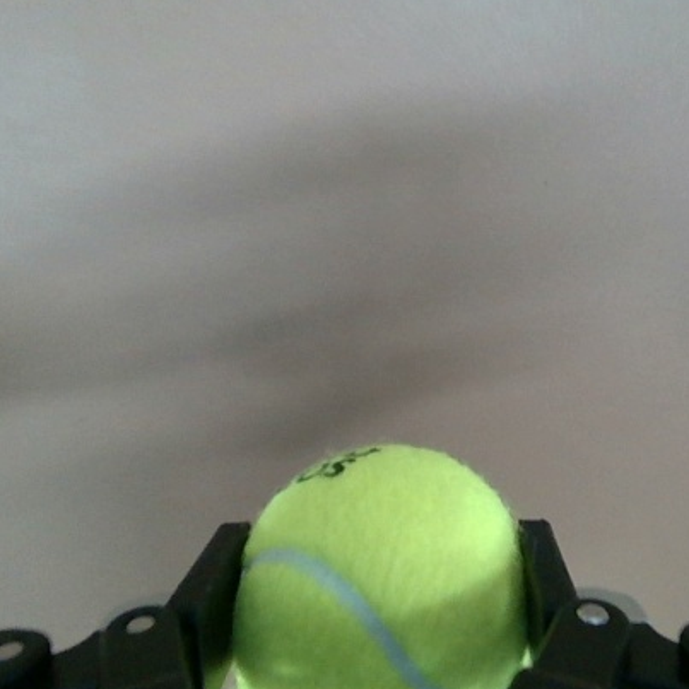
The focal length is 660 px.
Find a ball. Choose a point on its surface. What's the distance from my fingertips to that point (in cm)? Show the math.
Where the fingertips would meet: at (384, 547), depth ≈ 16.4 cm
Ball: at (380, 604), depth ≈ 12.3 cm
Ahead = object depth - fingertip depth = 12.3 - 16.4 = -4.1 cm
Right of the fingertips ≈ 0.2 cm
Down from the fingertips ≈ -0.4 cm
Total distance = √(ahead² + right² + down²) = √((-4.1)² + 0.2² + (-0.4)²) = 4.1 cm
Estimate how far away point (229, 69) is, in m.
0.29
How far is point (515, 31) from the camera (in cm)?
28.2
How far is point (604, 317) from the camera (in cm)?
32.9
